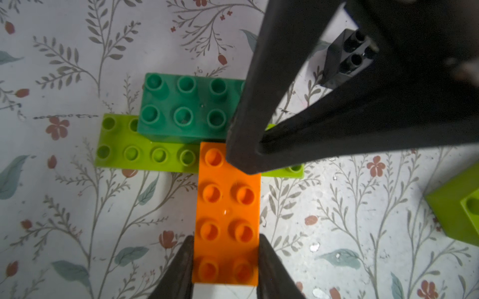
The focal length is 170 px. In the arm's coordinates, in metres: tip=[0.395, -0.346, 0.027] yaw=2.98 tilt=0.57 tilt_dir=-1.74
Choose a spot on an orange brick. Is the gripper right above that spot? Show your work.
Orange brick: at (227, 212)
Going straight down, the gripper lands at: (228, 242)
Error right in the picture ≈ -0.001 m
Error up in the picture ≈ 0.018 m
Picture right, in the arm's axes = (cos(yaw), sin(yaw)) = (cos(2.98), sin(2.98)) = (-0.987, 0.161)
Picture up, in the arm's axes = (-sin(yaw), cos(yaw)) = (-0.161, -0.987)
Move = error right × picture right + error up × picture up = -0.001 × (-0.987, 0.161) + 0.018 × (-0.161, -0.987) = (-0.002, -0.018) m
Target = tip + move = (0.395, -0.346) + (-0.002, -0.018) = (0.393, -0.364) m
Distance to move = √((-0.002)² + (-0.018)²) = 0.018 m
Lined up (within 0.02 m)? 0.018 < 0.02, so yes
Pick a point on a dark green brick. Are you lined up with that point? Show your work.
Dark green brick: at (186, 108)
Going straight down, the gripper lands at: (228, 242)
Error right in the picture ≈ -0.022 m
Error up in the picture ≈ 0.067 m
Picture right, in the arm's axes = (cos(yaw), sin(yaw)) = (cos(2.98), sin(2.98)) = (-0.987, 0.161)
Picture up, in the arm's axes = (-sin(yaw), cos(yaw)) = (-0.161, -0.987)
Move = error right × picture right + error up × picture up = -0.022 × (-0.987, 0.161) + 0.067 × (-0.161, -0.987) = (0.011, -0.070) m
Target = tip + move = (0.395, -0.346) + (0.011, -0.070) = (0.406, -0.416) m
Distance to move = √(0.011² + (-0.070)²) = 0.071 m
Lined up (within 0.02 m)? 0.071 ≥ 0.02, so no
